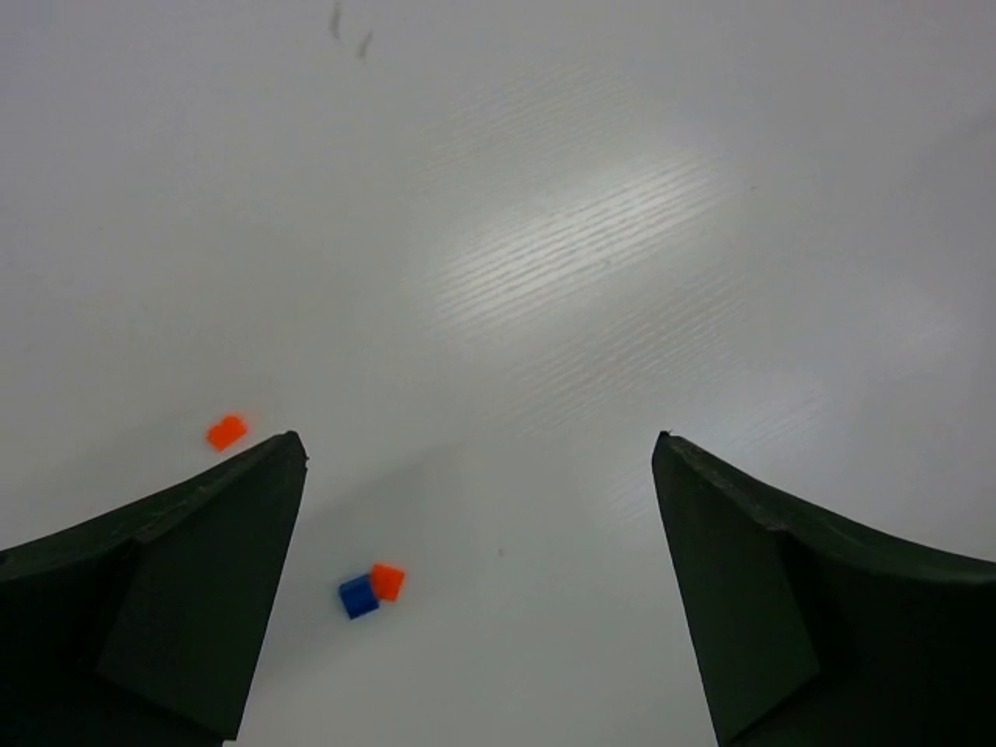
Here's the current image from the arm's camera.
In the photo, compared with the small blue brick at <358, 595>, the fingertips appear higher.
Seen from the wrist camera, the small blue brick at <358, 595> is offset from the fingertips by 6.3 centimeters left.
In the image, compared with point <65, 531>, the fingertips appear higher.
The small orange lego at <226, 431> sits 18.0 centimeters from the gripper's fingertips.
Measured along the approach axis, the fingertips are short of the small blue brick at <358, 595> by 2.6 centimeters.
